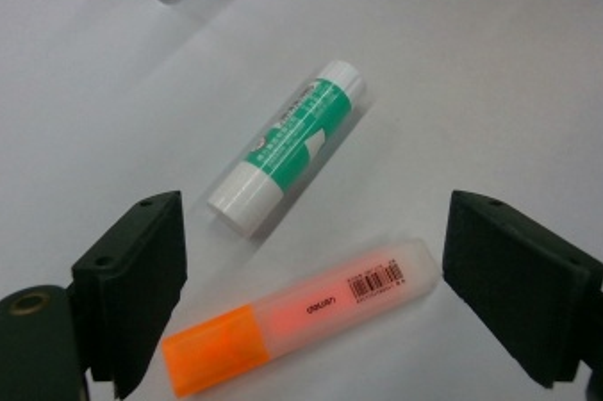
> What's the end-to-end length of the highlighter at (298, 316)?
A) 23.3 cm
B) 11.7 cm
B) 11.7 cm
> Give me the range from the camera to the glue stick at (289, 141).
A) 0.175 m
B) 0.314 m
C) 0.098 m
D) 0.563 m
A) 0.175 m
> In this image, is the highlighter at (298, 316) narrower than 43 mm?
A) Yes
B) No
A) Yes
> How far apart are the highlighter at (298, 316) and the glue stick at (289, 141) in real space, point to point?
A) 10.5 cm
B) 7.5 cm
B) 7.5 cm
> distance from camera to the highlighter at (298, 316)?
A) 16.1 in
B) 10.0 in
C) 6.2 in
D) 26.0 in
C) 6.2 in
